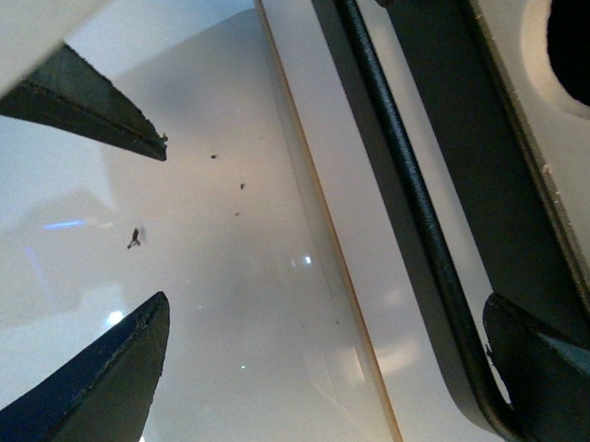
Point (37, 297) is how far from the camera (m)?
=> The distance between the lens and point (37, 297) is 0.22 meters.
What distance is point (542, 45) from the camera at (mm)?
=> Looking through the camera, point (542, 45) is about 89 millimeters away.
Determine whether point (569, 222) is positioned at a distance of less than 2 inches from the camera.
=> no
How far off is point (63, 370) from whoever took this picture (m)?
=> From the viewpoint of this photo, point (63, 370) is 0.07 meters away.
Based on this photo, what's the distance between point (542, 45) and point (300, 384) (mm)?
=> The real-world distance between point (542, 45) and point (300, 384) is approximately 221 millimeters.
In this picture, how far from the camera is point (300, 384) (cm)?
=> From the viewpoint of this photo, point (300, 384) is 24 centimeters away.
